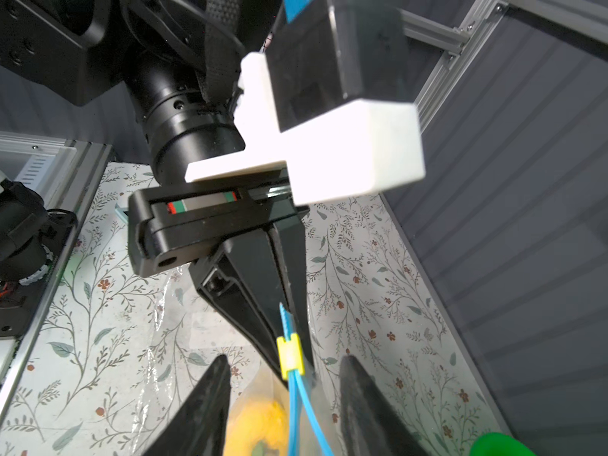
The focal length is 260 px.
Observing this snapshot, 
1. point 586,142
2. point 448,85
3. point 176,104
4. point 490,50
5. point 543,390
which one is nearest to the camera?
point 176,104

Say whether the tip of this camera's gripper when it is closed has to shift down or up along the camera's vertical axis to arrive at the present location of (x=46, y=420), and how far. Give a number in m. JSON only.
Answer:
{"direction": "down", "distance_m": 0.164}

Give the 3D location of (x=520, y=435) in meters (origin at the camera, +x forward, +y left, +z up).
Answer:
(0.463, -0.363, -0.326)

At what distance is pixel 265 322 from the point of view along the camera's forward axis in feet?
0.386

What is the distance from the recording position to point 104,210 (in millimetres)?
465

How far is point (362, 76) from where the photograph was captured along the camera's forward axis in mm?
64

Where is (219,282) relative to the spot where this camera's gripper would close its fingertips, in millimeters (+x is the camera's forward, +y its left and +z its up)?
(38, 39, 22)

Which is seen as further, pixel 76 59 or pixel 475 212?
pixel 475 212

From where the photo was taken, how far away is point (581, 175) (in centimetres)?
41.0

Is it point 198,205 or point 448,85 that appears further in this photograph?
point 448,85

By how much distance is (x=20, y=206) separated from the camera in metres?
0.293

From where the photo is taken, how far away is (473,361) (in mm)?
541

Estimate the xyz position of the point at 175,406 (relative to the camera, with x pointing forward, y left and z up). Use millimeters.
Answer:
(333, 172, -221)

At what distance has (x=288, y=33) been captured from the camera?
7.1cm

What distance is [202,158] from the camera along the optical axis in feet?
0.426

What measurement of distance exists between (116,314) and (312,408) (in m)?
0.393

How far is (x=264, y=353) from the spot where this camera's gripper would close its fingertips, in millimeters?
40

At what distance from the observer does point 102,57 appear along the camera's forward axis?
0.391 feet

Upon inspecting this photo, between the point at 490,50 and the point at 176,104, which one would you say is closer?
the point at 176,104

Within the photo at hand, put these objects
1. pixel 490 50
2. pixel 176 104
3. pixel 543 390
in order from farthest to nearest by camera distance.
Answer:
pixel 490 50
pixel 543 390
pixel 176 104

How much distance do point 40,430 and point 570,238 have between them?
2.470 feet

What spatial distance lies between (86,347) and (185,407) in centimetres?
39.7

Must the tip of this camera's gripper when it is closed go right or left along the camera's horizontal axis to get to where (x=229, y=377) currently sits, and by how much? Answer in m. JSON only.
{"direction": "left", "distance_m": 0.022}

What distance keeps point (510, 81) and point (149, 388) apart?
2.521 ft

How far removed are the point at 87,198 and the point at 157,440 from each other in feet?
1.872

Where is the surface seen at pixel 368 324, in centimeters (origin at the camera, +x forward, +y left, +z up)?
(50.1, -12.1, -17.2)

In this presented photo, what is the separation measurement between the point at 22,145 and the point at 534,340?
102.5 centimetres
